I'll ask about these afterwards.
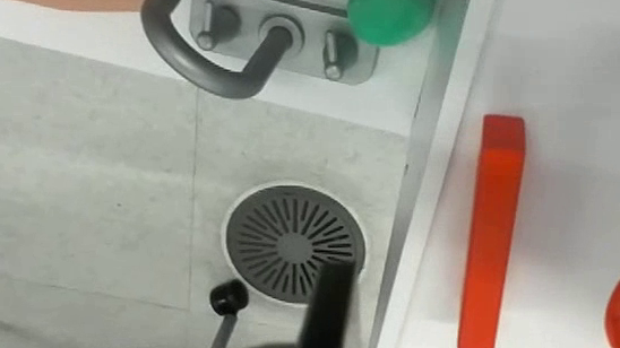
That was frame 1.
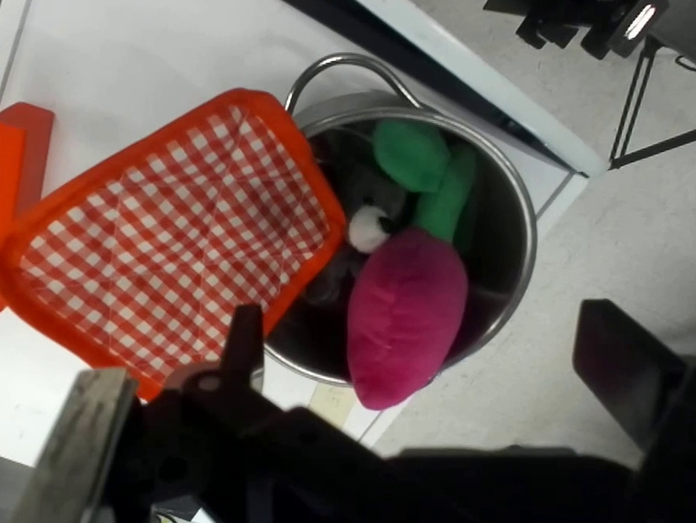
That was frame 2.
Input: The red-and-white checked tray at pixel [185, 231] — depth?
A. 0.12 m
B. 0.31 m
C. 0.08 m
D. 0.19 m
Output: D. 0.19 m
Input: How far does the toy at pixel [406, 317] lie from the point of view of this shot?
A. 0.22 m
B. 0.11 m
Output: A. 0.22 m
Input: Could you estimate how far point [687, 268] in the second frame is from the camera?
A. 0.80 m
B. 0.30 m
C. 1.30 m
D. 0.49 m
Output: C. 1.30 m
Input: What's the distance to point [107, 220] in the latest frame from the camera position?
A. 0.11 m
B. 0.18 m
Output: B. 0.18 m
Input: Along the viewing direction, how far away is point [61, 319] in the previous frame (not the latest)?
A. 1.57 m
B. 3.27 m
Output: A. 1.57 m
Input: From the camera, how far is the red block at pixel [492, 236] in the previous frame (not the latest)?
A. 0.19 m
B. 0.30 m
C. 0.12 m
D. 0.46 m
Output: B. 0.30 m
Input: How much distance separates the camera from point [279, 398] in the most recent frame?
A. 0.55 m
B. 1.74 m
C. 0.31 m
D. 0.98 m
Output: C. 0.31 m
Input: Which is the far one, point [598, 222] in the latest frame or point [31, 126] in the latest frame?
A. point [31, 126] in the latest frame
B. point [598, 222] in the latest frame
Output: B. point [598, 222] in the latest frame
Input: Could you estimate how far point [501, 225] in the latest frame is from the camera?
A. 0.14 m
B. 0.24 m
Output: B. 0.24 m
